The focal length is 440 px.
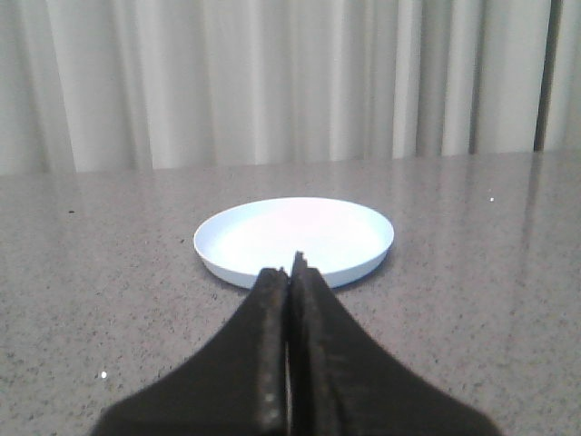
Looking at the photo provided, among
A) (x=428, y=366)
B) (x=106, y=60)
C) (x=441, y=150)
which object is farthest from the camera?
(x=441, y=150)

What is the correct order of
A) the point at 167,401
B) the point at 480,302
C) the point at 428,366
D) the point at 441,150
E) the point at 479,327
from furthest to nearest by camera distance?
1. the point at 441,150
2. the point at 480,302
3. the point at 479,327
4. the point at 428,366
5. the point at 167,401

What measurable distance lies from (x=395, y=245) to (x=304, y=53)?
1.370 feet

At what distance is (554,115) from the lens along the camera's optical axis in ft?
2.50

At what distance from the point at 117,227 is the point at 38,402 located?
270 mm

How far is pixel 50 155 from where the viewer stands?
29.89 inches

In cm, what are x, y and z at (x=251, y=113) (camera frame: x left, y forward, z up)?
(6.5, 73.8, 14.0)

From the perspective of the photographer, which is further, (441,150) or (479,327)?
(441,150)

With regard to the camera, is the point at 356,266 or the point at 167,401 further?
the point at 356,266

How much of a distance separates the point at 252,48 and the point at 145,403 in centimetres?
69.7

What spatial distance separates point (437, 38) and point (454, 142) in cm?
17.4

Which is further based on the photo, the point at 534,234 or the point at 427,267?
the point at 534,234

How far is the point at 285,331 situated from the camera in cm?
9.6

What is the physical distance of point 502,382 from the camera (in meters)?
0.25

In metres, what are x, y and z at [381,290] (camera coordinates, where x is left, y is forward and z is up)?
(-0.071, 0.348, -0.072)

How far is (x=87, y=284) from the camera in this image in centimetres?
37.5

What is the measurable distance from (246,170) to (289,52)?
20.4 cm

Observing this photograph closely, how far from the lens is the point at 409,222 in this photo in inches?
18.88

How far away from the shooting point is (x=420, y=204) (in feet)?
1.75

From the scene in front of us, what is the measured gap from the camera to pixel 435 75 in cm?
74.9

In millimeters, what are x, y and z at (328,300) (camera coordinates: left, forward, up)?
(-8, 100, -23)

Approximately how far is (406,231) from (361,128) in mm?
341

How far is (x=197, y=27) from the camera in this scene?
706 millimetres
